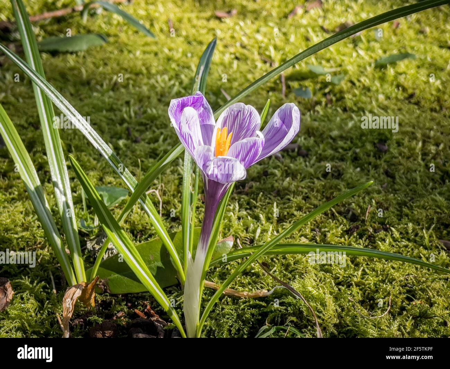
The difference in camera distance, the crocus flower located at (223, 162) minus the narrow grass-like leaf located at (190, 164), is -7 cm.
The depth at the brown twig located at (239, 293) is 34 cm.
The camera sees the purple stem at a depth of 28 cm.
